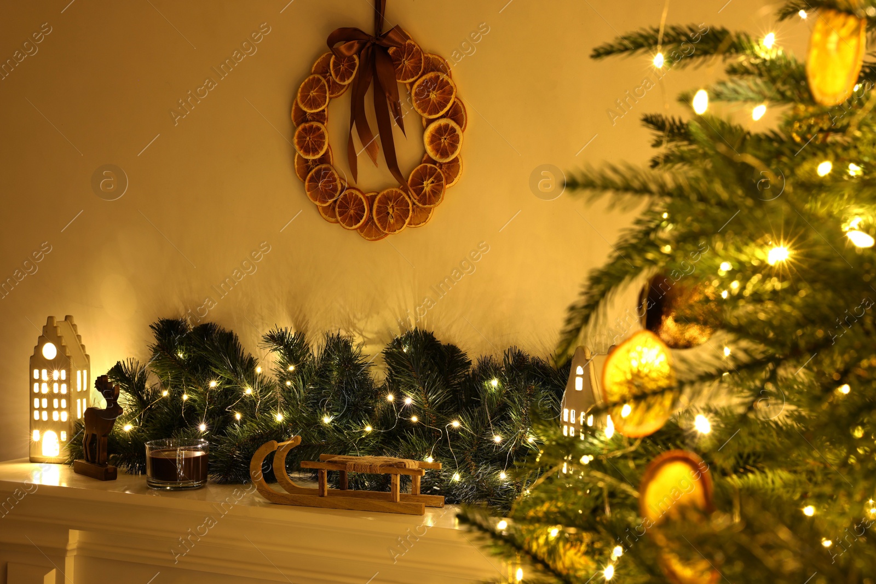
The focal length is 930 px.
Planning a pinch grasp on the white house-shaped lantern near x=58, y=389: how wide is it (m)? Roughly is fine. Around 0.09 meters
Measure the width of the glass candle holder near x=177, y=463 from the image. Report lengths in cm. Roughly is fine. Around 8 centimeters
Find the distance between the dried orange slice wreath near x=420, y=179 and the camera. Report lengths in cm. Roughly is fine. Around 132 centimeters
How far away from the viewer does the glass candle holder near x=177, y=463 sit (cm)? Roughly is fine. Around 120 centimeters
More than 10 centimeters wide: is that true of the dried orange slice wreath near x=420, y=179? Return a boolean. True
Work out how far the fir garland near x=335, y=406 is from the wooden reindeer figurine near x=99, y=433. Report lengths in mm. Around 332 millimeters
